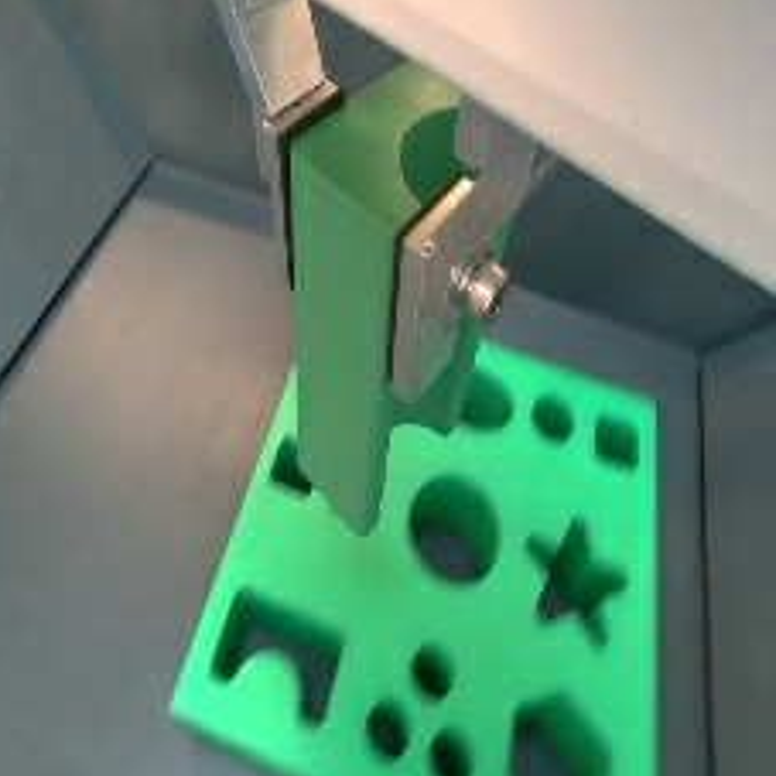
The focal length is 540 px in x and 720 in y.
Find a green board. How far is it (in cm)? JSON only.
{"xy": [470, 678], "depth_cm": 27.0}
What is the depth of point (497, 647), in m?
0.277
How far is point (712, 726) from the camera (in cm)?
30.6
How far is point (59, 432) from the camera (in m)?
0.387
